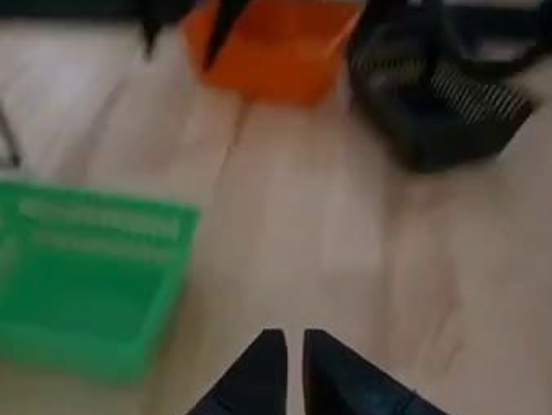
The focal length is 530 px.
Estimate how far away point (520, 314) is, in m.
0.35
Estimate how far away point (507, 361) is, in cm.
32.6
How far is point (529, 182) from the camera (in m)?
0.44
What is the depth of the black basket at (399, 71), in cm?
49.4
